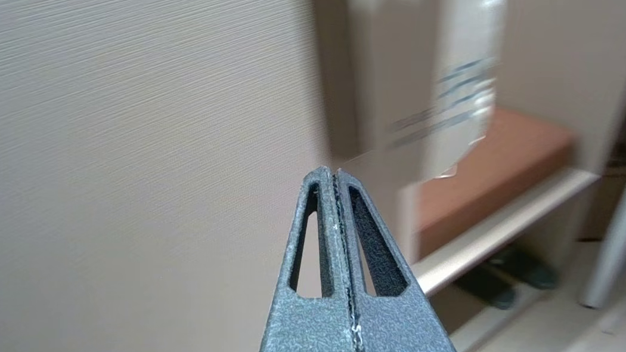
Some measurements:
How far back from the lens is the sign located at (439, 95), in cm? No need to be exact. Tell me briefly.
That's 24cm.
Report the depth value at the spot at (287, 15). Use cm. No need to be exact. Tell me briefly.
23cm or so.
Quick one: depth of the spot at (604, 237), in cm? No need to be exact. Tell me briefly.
Roughly 123cm.
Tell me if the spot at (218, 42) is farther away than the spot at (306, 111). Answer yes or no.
no
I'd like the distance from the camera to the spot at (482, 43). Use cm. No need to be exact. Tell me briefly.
24cm, roughly.
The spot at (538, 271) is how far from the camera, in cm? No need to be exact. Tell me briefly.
It's roughly 106cm from the lens.
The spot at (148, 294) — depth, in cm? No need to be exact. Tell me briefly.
Estimated at 24cm.
